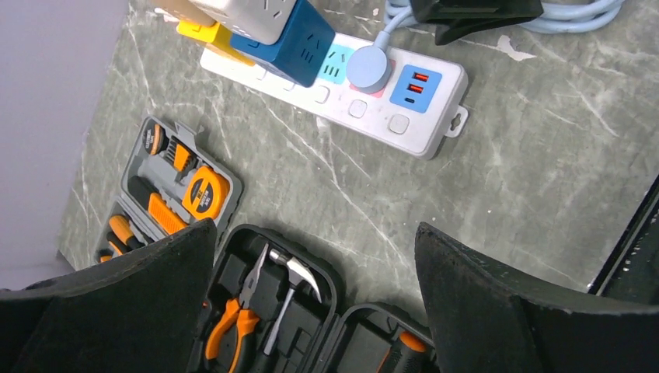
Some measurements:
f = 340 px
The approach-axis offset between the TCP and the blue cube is 186 mm.
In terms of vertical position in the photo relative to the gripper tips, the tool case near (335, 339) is further down.
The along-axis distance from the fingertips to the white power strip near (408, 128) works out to 131 mm.
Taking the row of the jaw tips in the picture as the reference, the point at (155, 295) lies below it.
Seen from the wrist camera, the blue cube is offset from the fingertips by 27 mm to the left.
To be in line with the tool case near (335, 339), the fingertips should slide 12 mm to the right.
